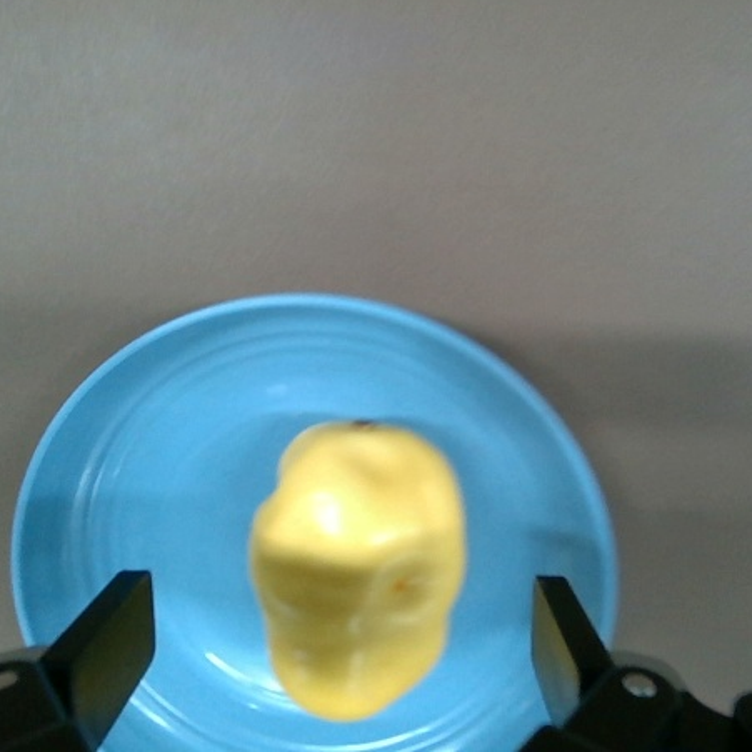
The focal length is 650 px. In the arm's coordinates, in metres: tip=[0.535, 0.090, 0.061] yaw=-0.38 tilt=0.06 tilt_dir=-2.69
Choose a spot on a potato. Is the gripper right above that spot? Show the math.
Potato: pixel (357, 559)
Going straight down, the gripper lands at: (352, 568)
Offset right in the picture ≈ 0.001 m
Offset up in the picture ≈ 0.003 m
Picture right, in the arm's axes = (cos(yaw), sin(yaw)) = (cos(-0.38), sin(-0.38)) = (0.929, -0.371)
Picture up, in the arm's axes = (-sin(yaw), cos(yaw)) = (0.371, 0.929)
Move = offset right · picture right + offset up · picture up = 0.001 · (0.929, -0.371) + 0.003 · (0.371, 0.929) = (0.002, 0.002) m
Goal = tip + move = (0.535, 0.090) + (0.002, 0.002) = (0.537, 0.092) m
Length of the move = √(0.002² + 0.002²) = 0.003 m
Lined up (within 0.02 m)? 0.003 < 0.02, so yes
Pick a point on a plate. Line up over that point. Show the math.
Plate: pixel (139, 452)
Going straight down, the gripper lands at: (352, 568)
Offset right in the picture ≈ -0.077 m
Offset up in the picture ≈ 0.018 m
Picture right, in the arm's axes = (cos(yaw), sin(yaw)) = (cos(-0.38), sin(-0.38)) = (0.929, -0.371)
Picture up, in the arm's axes = (-sin(yaw), cos(yaw)) = (0.371, 0.929)
Move = offset right · picture right + offset up · picture up = -0.077 · (0.929, -0.371) + 0.018 · (0.371, 0.929) = (-0.065, 0.045) m
Goal = tip + move = (0.535, 0.090) + (-0.065, 0.045) = (0.470, 0.135) m
Length of the move = √((-0.065)² + 0.045²) = 0.079 m
Already lined up (within 0.02 m)? 0.079 ≥ 0.02, so no
